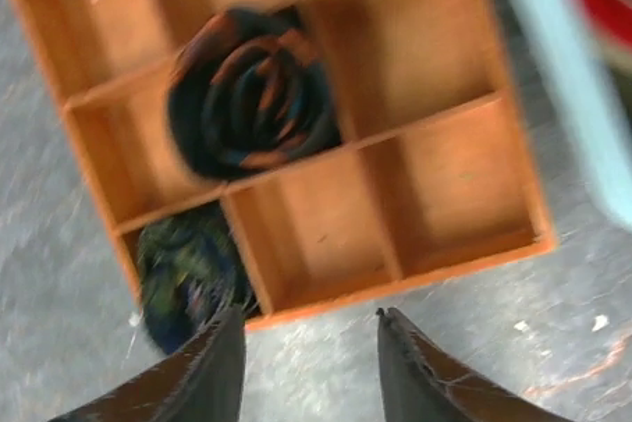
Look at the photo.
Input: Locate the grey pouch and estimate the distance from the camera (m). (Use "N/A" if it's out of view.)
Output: N/A
